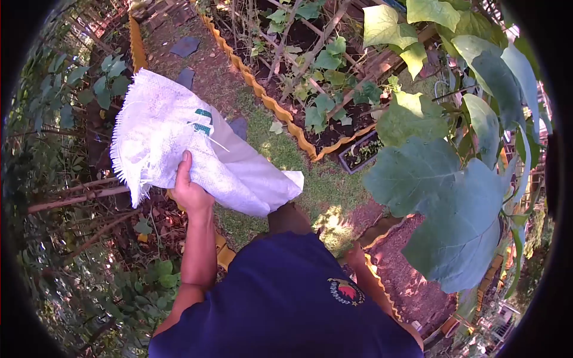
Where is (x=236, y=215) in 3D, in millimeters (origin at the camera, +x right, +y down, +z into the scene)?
(-355, 329, 1449)

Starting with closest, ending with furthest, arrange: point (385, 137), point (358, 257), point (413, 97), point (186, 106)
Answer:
point (186, 106) → point (413, 97) → point (385, 137) → point (358, 257)

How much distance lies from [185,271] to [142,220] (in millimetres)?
1184

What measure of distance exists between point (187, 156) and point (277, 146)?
122.6 cm

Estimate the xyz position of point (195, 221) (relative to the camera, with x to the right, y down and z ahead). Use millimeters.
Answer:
(-153, 84, 298)

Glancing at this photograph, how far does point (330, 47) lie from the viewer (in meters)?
0.542

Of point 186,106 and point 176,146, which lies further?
point 186,106

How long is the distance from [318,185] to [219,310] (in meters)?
1.340

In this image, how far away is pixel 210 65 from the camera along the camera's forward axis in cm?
149.8

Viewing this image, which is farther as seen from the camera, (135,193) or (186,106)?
(186,106)

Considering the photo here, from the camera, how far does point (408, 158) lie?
26.3 centimetres

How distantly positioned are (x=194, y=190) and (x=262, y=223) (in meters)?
1.230

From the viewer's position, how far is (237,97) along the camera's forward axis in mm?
1472

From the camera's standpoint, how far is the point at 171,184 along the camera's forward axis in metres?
0.256

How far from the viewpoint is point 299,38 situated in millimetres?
1415

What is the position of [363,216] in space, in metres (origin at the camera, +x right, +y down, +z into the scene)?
(0.738, 0.363, 1.465)

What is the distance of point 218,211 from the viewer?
145.3 centimetres

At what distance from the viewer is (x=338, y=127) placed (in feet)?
4.357

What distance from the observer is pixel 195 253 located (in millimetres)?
315

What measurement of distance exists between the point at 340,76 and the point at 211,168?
0.715 meters

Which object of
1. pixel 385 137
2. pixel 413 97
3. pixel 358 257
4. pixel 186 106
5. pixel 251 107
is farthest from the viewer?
pixel 251 107

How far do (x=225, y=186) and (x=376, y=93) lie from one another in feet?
1.713

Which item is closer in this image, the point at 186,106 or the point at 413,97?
the point at 186,106
